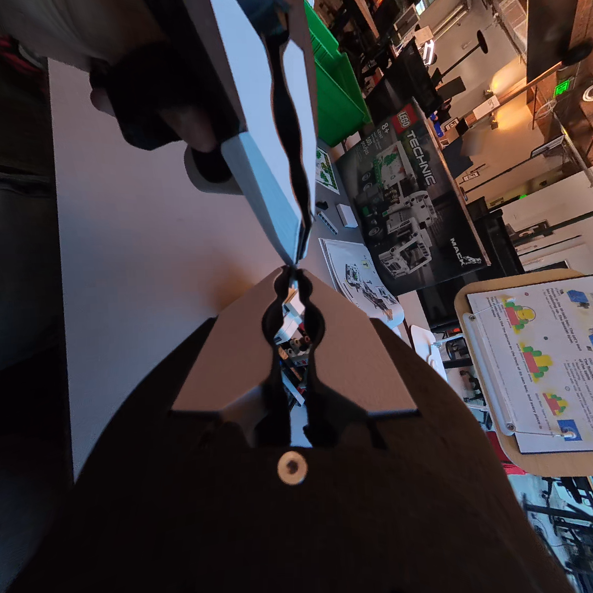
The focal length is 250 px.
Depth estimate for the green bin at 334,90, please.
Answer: 18.4 inches.
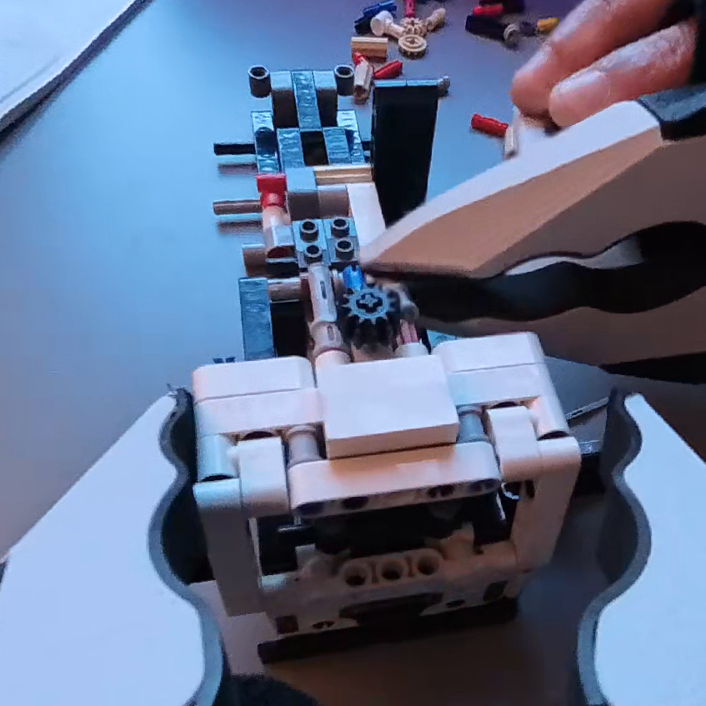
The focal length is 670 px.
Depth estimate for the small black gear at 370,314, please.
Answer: 5.4 inches.
